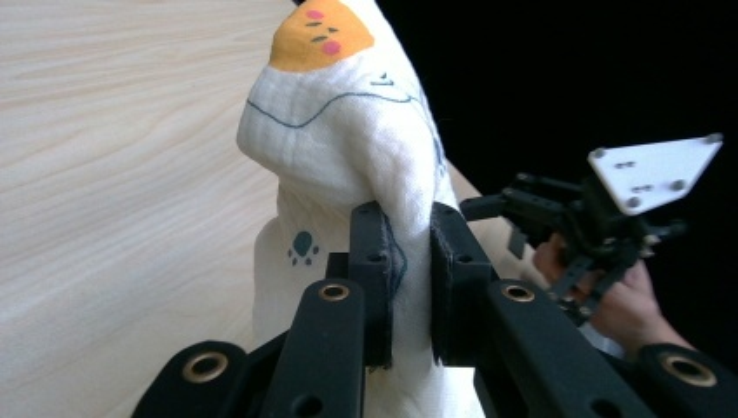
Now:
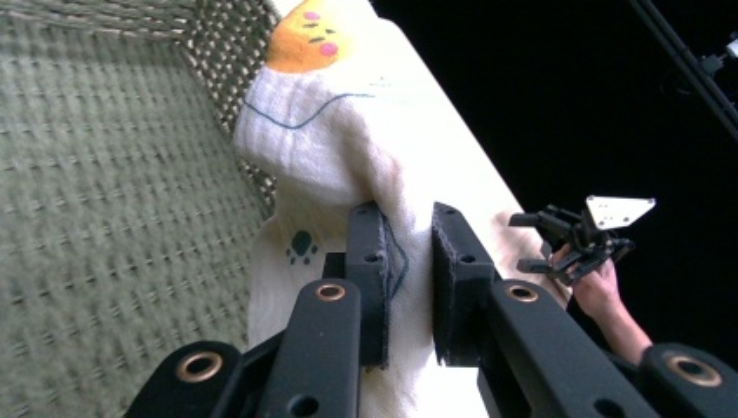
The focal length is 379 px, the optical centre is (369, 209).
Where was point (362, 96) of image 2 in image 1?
moved
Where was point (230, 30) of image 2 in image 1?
out of view
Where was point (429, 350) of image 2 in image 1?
moved
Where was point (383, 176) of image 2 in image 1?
moved
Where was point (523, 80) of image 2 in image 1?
out of view
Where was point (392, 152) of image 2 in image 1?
moved
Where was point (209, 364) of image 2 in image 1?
on the gripper
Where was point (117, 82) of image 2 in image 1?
out of view
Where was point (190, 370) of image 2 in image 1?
on the gripper
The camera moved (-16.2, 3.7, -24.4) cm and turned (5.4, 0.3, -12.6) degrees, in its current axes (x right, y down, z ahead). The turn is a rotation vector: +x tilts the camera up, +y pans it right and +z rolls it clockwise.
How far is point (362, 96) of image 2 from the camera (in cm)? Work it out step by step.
Same point in image 1: it moved, so can't triangulate
Depth ~ 9.8 cm
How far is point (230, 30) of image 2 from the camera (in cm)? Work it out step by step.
Same point in image 1: out of view, so can't triangulate
Depth ~ 28.7 cm
